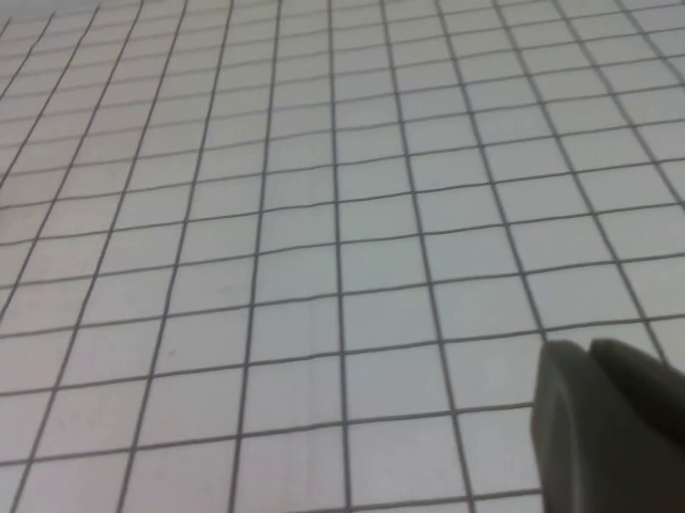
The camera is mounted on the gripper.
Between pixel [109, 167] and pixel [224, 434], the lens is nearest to pixel [224, 434].
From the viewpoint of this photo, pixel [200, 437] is 29.1 centimetres away.
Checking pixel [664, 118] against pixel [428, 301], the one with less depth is pixel [428, 301].
